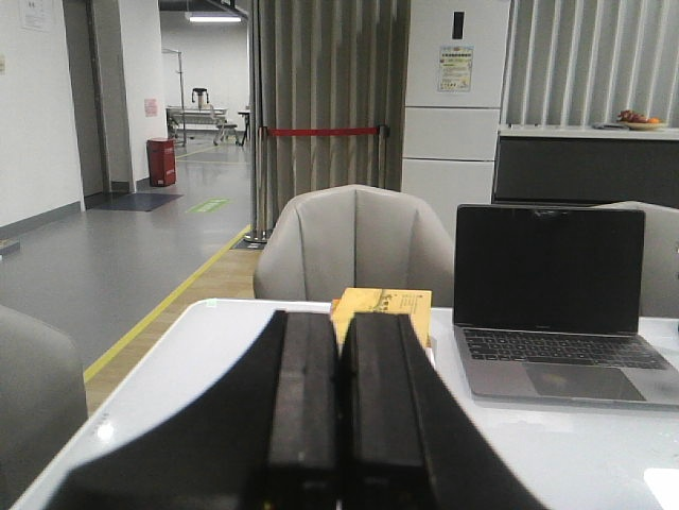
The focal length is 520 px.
Prompt: The spot at pixel (506, 325) is how far from the camera? In mm, please.
Response: Somewhere near 874 millimeters.

Prompt: Determine whether the spot at pixel (450, 306) is positioned at a distance of less than 2000 millimeters from the camera.
Response: Yes.

Prompt: Tell me the distance from the viewpoint to the spot at pixel (229, 475). In mm, please.
Response: About 65 millimeters from the camera.

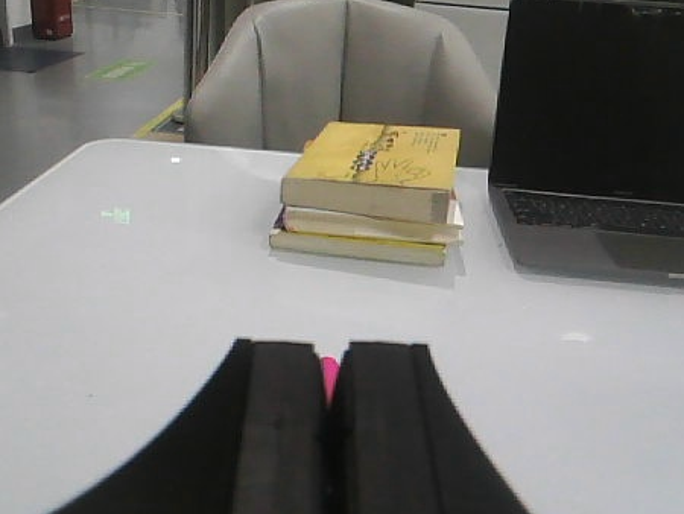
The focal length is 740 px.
Prompt: The spot at pixel (139, 470) is how far from the camera? In mm, please.
Response: Somewhere near 83 millimeters.

Prompt: Determine whether the spot at pixel (677, 315) is positioned at a distance of less than 1000 millimeters from the camera.
Response: Yes.

Prompt: Tell me the distance from the viewpoint to the spot at pixel (155, 476). In mm, please.
Response: About 81 millimeters from the camera.

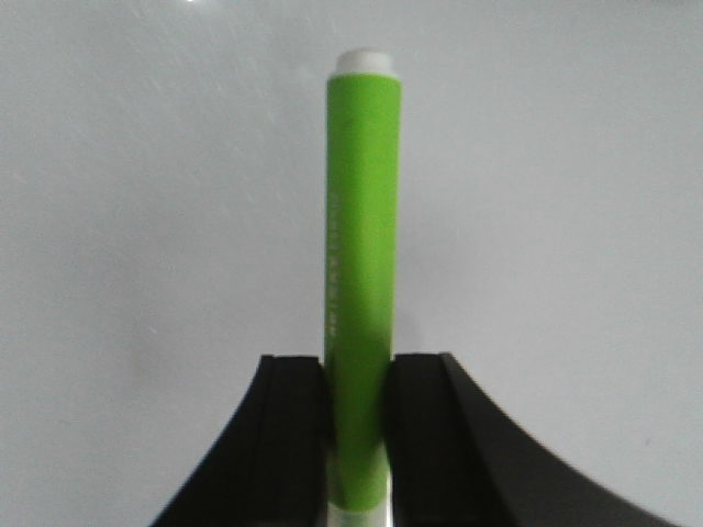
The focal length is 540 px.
Prompt: The spot at pixel (67, 429) is how far from the camera? In mm, please.
Response: Somewhere near 177 millimeters.

Prompt: Determine whether the spot at pixel (28, 290) is positioned at a distance of less than 90 millimeters from the camera.
Response: No.

Prompt: Tell me the distance from the viewpoint to the spot at pixel (575, 440). In mm, please.
Response: About 192 millimeters from the camera.

